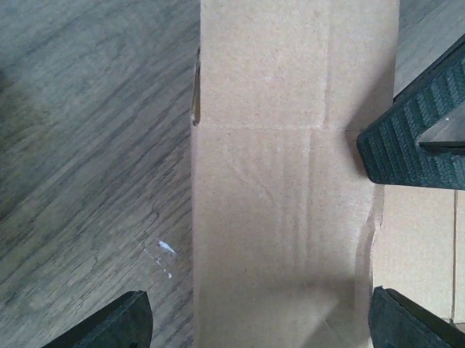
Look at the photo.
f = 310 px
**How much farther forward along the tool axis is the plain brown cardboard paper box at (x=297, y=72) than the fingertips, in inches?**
~1.0 in

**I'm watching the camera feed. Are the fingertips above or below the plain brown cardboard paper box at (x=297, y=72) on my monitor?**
below

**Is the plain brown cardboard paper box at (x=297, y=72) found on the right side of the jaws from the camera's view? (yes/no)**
yes

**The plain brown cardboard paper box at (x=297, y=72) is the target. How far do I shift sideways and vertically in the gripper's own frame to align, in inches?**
0.4 in to the right, 2.6 in up

